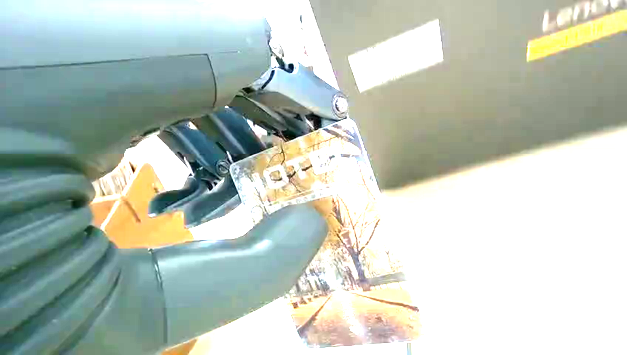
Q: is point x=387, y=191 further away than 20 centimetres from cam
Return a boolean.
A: True
